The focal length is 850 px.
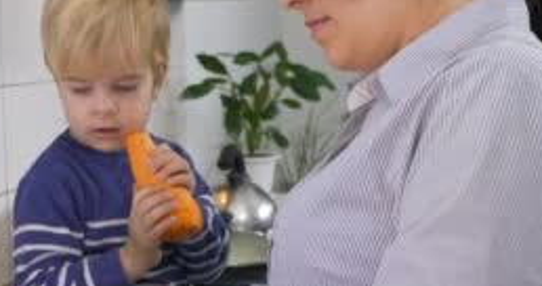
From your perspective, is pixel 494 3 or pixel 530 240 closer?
pixel 530 240

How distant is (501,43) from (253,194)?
149cm

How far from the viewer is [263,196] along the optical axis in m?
2.05

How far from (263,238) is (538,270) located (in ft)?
4.43

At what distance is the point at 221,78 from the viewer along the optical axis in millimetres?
2441

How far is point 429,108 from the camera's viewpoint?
0.56 meters

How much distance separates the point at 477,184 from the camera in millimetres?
500

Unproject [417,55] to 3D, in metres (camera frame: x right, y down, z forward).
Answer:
(0.10, -0.06, 0.60)

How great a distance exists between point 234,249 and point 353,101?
1.09 meters

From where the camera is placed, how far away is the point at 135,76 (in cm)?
109

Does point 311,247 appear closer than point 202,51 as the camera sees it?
Yes

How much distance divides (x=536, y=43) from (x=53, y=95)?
1278 mm

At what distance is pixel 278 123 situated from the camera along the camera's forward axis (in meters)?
3.75

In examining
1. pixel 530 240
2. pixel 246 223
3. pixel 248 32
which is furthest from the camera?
pixel 248 32

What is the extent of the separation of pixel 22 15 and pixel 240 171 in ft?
2.35

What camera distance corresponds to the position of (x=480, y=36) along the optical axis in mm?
593

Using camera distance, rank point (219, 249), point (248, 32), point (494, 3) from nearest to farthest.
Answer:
point (494, 3) < point (219, 249) < point (248, 32)

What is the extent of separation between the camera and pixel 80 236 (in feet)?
3.63

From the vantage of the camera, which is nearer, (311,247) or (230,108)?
(311,247)

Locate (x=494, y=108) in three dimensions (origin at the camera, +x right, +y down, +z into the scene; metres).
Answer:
(0.13, -0.02, 0.52)

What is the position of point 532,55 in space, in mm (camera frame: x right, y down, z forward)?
(167, -56, 552)

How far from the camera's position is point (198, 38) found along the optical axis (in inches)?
101

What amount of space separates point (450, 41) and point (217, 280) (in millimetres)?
914
